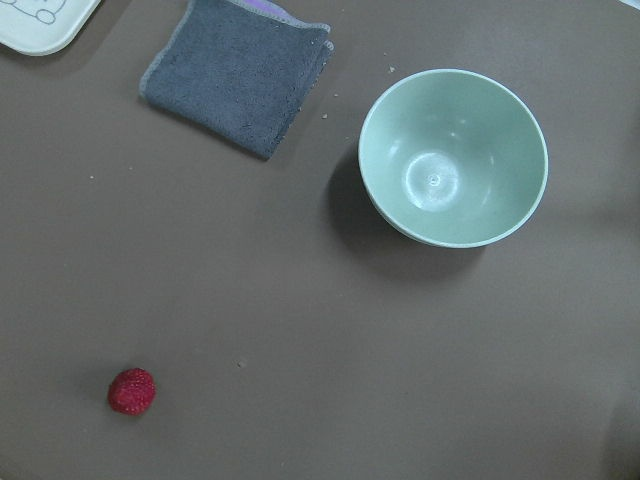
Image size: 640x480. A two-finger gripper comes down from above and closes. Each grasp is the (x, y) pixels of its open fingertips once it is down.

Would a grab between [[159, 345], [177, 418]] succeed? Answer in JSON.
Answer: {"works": false, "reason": "slips"}

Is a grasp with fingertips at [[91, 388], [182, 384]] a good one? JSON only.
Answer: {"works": true}

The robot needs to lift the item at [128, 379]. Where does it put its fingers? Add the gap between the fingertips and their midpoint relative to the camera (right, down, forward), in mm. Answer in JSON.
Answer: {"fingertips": [[129, 354], [144, 428]], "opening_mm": 53, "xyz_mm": [-134, 111, 335]}

